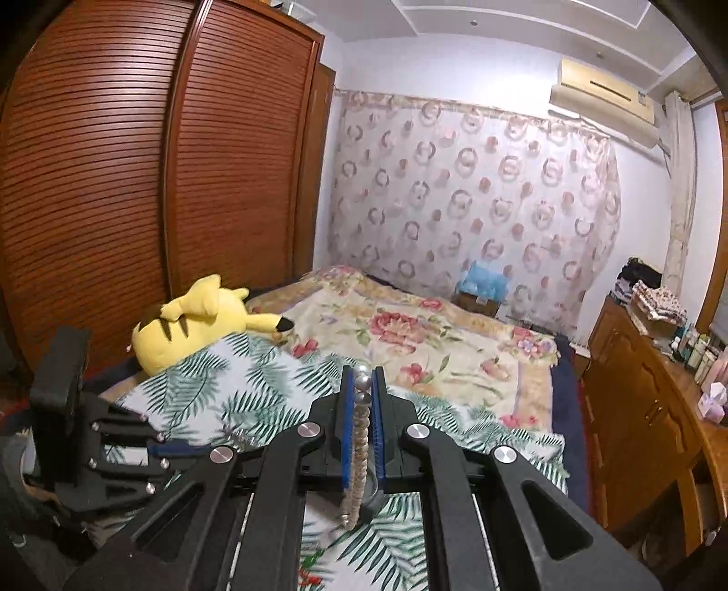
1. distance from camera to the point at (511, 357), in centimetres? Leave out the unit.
111.0
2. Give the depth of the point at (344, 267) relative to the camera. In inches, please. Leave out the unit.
66.6
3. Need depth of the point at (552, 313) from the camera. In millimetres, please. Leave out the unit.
1743
